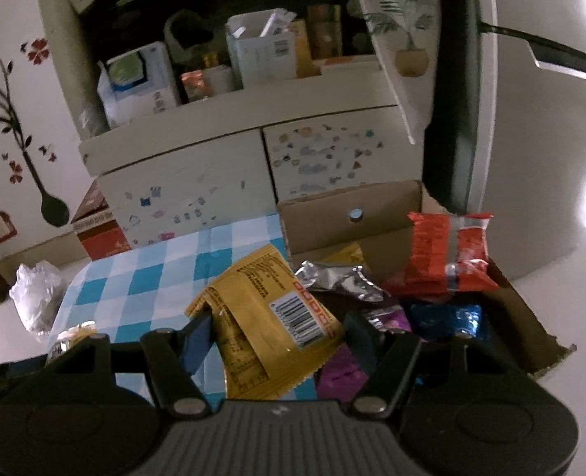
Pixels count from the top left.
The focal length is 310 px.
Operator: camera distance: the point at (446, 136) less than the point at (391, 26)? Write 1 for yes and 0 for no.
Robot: 0
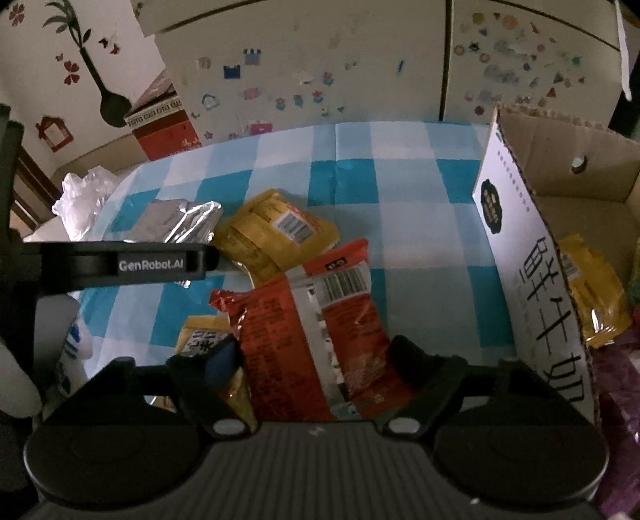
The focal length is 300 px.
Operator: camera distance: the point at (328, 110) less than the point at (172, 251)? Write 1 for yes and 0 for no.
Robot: 0
